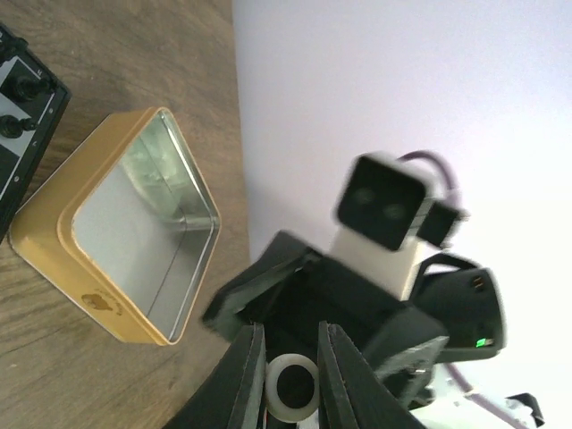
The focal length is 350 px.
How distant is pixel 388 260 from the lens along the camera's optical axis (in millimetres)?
193

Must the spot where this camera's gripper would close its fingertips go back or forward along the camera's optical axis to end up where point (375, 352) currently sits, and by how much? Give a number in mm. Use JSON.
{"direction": "forward", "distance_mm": 41}

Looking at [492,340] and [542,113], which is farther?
[542,113]

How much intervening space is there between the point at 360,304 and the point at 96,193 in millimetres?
278

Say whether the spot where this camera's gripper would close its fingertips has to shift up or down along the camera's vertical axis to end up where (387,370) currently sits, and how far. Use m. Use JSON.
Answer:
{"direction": "down", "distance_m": 0.029}

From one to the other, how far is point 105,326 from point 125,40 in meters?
0.305

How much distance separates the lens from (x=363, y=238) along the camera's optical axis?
0.636 ft

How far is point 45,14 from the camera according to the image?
0.288m

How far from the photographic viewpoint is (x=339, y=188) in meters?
0.732

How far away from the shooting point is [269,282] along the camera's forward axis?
0.568 feet

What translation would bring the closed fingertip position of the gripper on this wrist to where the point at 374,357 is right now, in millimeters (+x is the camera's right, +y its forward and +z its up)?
(32, 39, -19)

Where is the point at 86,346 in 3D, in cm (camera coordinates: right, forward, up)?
(-18.5, 31.4, -11.7)

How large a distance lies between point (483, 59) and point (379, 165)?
0.632 meters

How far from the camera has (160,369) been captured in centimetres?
41.9

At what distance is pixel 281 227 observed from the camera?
2.513 ft

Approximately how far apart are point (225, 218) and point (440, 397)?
431mm

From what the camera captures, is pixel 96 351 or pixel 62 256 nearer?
pixel 62 256

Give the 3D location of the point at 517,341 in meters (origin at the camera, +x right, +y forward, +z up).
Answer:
(0.448, 0.681, -0.245)

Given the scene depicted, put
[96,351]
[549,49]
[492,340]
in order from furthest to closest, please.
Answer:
[549,49], [96,351], [492,340]

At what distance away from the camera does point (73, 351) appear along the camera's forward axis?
0.302 metres

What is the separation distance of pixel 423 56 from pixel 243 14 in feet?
1.262

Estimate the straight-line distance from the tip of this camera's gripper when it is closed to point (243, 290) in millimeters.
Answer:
62

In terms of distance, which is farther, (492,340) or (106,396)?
(106,396)

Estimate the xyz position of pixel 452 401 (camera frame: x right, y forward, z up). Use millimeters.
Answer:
(151, 320, -170)

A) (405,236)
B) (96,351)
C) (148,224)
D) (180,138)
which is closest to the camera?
(405,236)

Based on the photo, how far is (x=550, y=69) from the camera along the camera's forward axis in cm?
62.8

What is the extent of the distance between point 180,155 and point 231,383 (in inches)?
14.62
